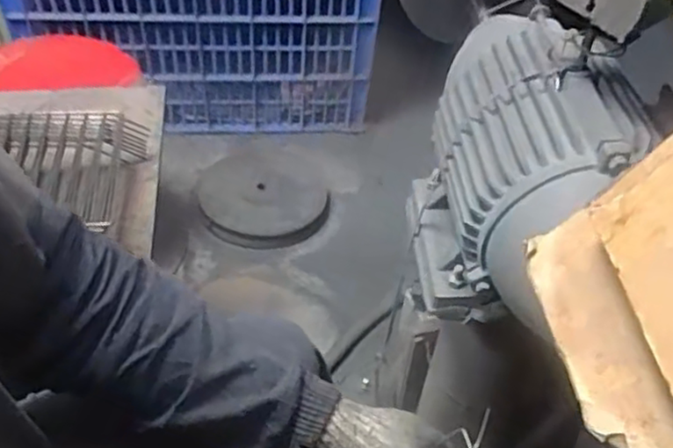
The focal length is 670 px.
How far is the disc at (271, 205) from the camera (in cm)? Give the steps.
Edge pixels: (196, 199), (331, 199)
True size ≈ 30.2 cm
Size in the image = 331 - 196 = 135 px
Distance = focal length × true size / size in the image = 670 × 30.2 / 135 = 149.9 cm
